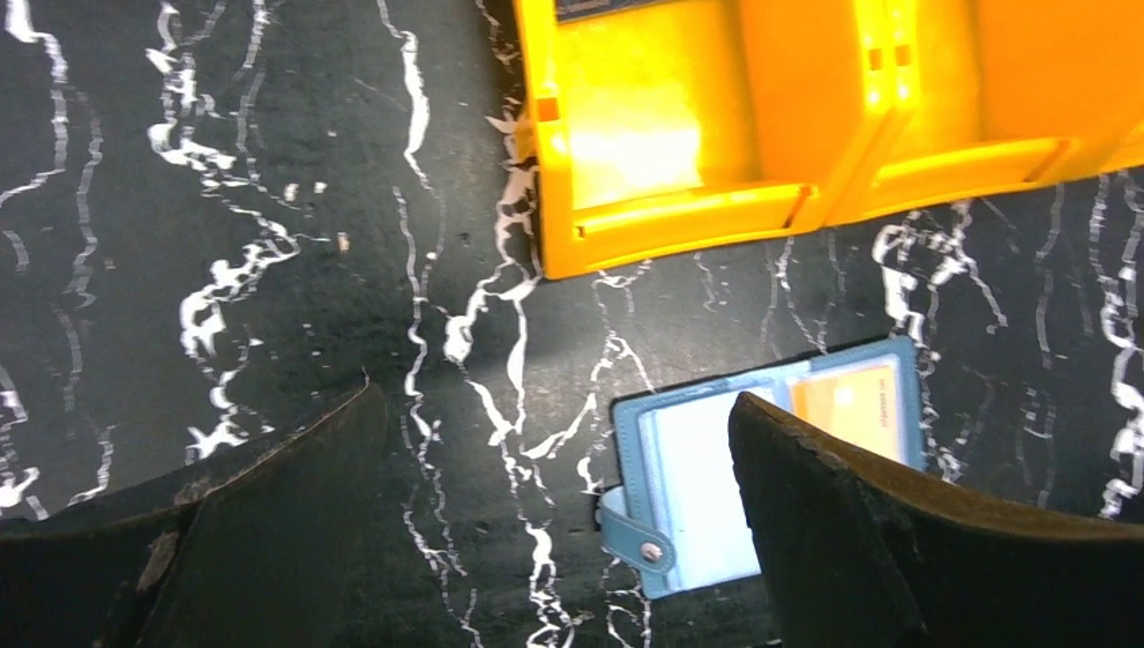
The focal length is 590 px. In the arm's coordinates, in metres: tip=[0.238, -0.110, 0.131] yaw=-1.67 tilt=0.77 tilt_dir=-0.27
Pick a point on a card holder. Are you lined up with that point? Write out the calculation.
Card holder: pixel (673, 523)
Going straight down, the gripper lands at: (511, 338)
Gap right in the image: about 0.076 m
Gap up in the image: about -0.090 m
Image right, in the arm's axes = (cos(yaw), sin(yaw)) = (cos(-1.67), sin(-1.67)) = (-0.099, -0.995)
Image up, in the arm's axes = (-sin(yaw), cos(yaw)) = (0.995, -0.099)
Move = gap right * image right + gap up * image up = 0.076 * (-0.099, -0.995) + (-0.090) * (0.995, -0.099) = (-0.097, -0.067) m
Target = tip + move = (0.238, -0.110) + (-0.097, -0.067) = (0.141, -0.177) m
Distance to move = sqrt((-0.097)^2 + (-0.067)^2) = 0.118 m
Lined up (within 0.02 m)? 0.118 >= 0.02, so no
